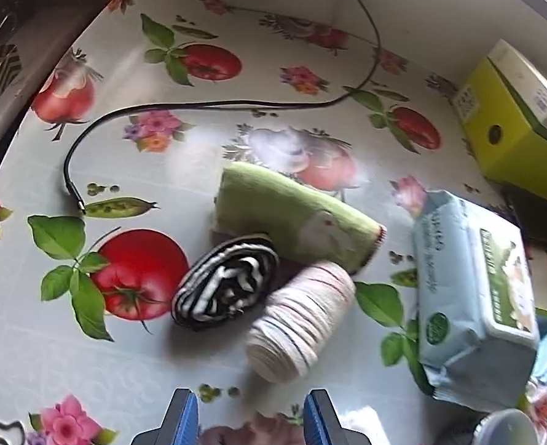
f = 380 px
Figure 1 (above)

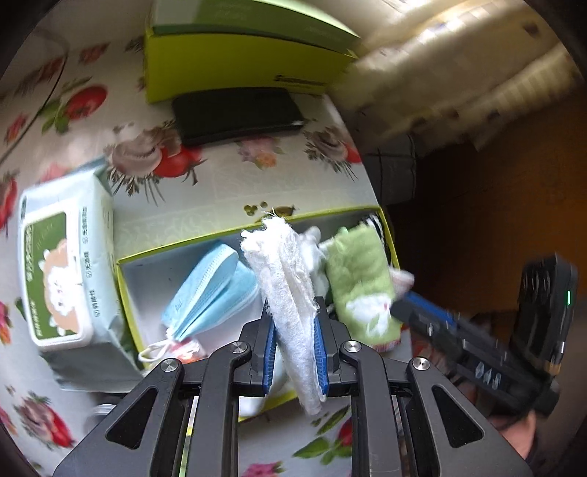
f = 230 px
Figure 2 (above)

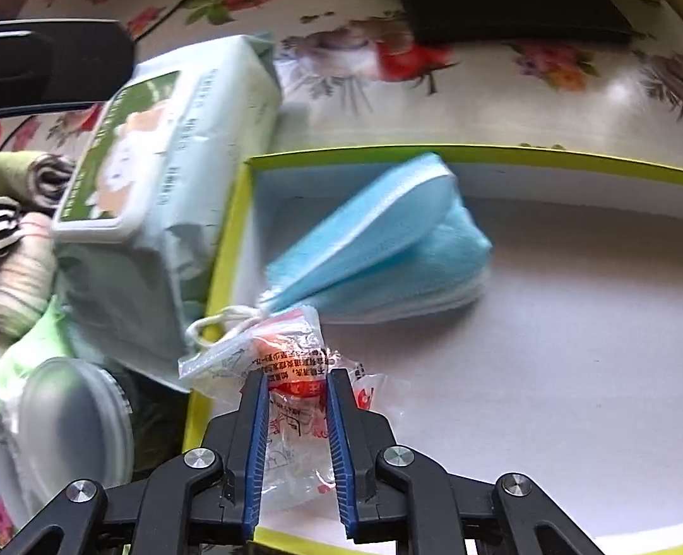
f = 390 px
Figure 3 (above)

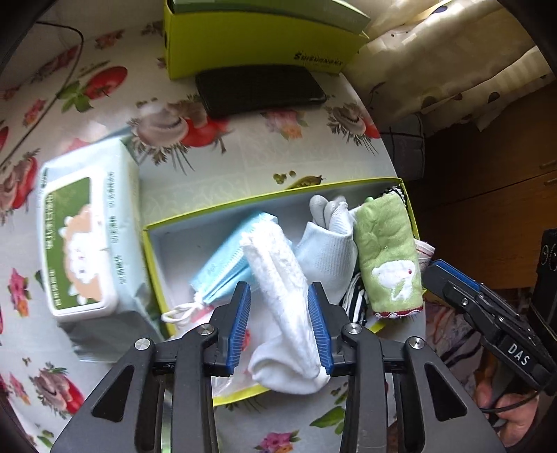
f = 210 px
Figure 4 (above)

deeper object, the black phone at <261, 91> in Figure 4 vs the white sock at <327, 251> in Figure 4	black phone
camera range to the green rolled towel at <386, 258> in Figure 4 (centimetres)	17.4
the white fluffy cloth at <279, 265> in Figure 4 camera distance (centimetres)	12.6
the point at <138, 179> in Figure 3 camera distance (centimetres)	13.2
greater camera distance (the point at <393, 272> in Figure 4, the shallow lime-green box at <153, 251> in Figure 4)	point at <393, 272> in Figure 4
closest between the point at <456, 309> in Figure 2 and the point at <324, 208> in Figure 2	point at <324, 208> in Figure 2
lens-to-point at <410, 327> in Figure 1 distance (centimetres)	27.7
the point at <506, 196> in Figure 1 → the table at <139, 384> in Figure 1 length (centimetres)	45.0
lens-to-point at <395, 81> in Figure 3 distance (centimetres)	19.9
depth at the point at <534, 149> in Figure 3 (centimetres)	13.3
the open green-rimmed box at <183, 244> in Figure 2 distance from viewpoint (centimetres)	15.8
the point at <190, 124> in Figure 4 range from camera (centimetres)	18.8
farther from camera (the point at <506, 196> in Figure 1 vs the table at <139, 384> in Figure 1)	point at <506, 196> in Figure 1
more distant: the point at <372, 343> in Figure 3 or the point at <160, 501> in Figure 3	point at <372, 343> in Figure 3
